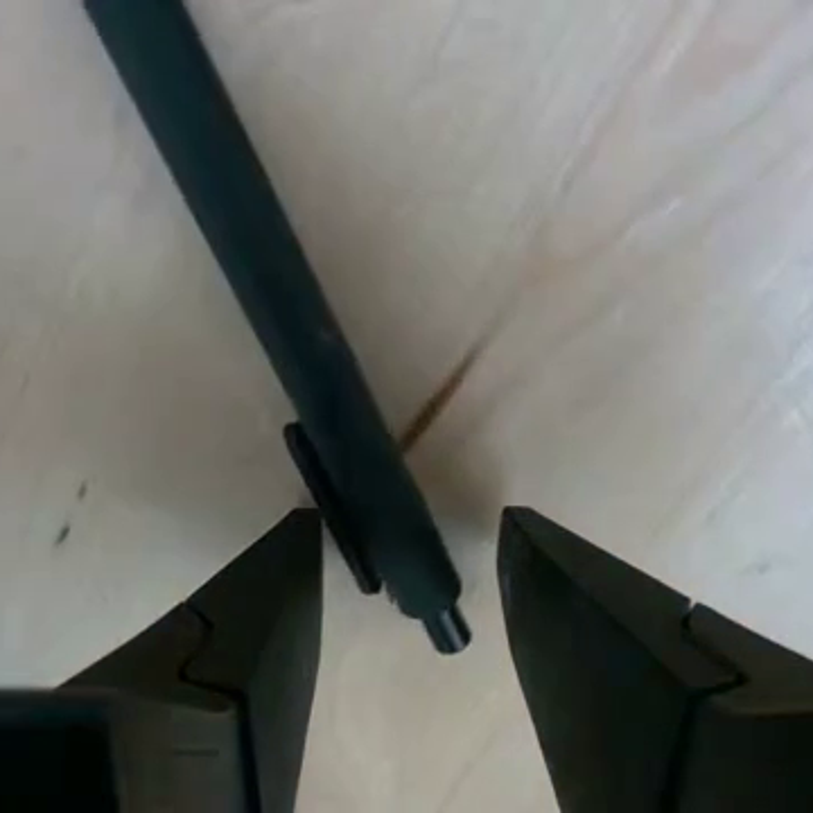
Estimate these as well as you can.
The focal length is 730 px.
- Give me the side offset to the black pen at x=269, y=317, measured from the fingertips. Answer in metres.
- 0.017 metres left, more or less.
